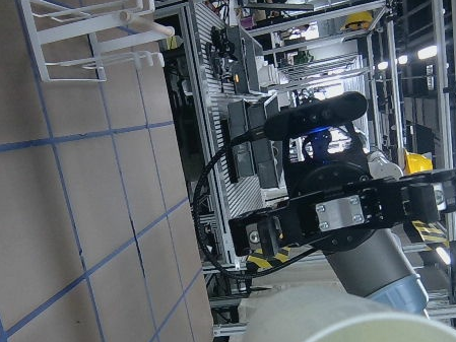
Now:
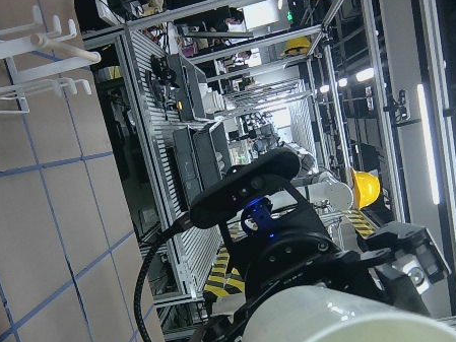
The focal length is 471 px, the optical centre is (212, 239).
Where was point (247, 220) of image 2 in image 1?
moved
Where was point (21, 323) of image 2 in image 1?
[92, 270]
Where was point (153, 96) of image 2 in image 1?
[212, 68]
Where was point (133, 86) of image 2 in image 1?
[193, 58]
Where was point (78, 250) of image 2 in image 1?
[140, 211]
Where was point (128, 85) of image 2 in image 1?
[189, 57]
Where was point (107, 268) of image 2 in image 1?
[163, 230]
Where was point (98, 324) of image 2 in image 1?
[153, 280]
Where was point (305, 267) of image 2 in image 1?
moved
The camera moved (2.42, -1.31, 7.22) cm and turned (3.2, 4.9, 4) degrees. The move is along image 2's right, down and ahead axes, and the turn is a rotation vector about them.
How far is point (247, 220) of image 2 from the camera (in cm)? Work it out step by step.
Match in image 1: it moved, so can't triangulate
Depth by eye ≈ 32.5 cm
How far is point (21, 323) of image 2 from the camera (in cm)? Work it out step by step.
Match in image 1: (92, 270)
Lens distortion: small
Corrected for the turn = (92, 270) rotated by (-3.2, -4.9, -4) degrees = (51, 308)
Disparity in x = 51 - 21 = 30 px
Pixels from centre = 51 - 212 = -161 px
Depth = (focal length * move right - pixels from centre * move ahead) / disparity = (471 * 2.42 - (-161) * 7.22) / 30 = (1139.82 - (-1162.42)) / 30 = 2302.24 / 30 = 76.7 cm
